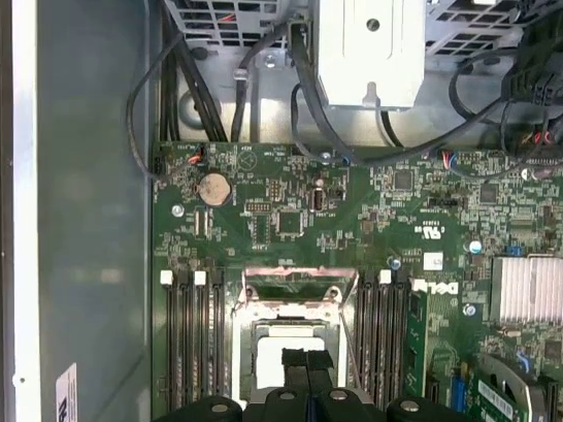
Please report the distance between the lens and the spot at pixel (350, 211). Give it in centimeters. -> About 27.1 centimeters.
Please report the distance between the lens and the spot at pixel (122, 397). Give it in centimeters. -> About 22.2 centimeters.
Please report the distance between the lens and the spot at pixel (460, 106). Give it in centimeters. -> About 25.7 centimeters.
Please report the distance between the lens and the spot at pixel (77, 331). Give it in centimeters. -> About 16.9 centimeters.
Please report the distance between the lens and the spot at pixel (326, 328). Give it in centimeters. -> About 26.9 centimeters.
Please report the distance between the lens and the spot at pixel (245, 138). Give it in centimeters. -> About 28.0 centimeters.
